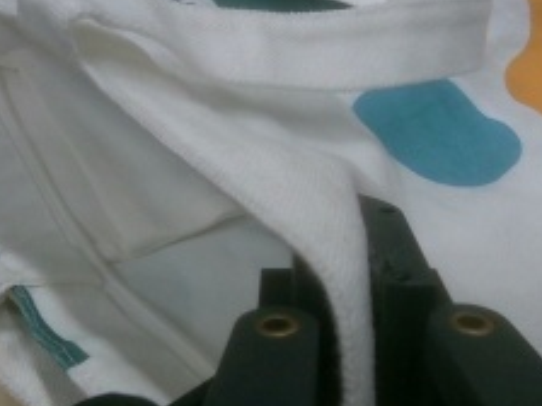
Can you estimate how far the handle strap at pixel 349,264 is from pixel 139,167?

4.9 inches

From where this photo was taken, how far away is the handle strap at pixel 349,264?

3.3 inches

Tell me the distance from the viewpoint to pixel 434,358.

2.6 inches

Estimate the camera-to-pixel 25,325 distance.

6.9 inches

